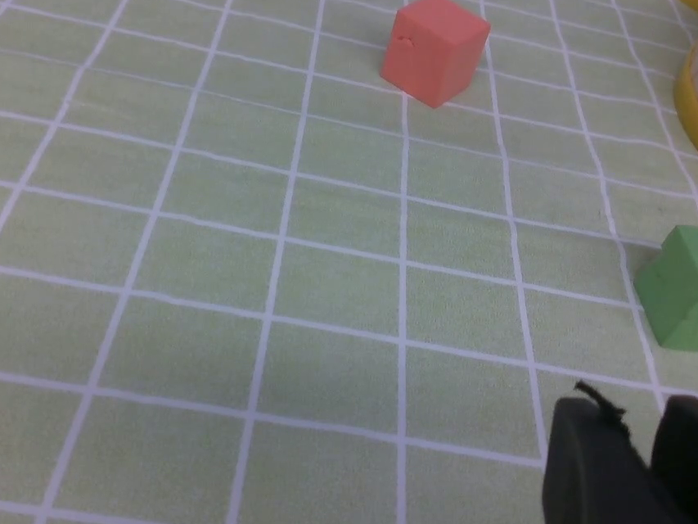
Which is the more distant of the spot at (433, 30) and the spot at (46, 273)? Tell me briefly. It's the spot at (433, 30).
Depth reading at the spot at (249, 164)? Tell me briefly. Maybe 30.5cm.
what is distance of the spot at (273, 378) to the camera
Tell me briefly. That's 23.5cm.
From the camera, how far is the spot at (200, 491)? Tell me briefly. Around 20.4cm.
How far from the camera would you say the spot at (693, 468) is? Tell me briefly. It's about 10.0cm away.
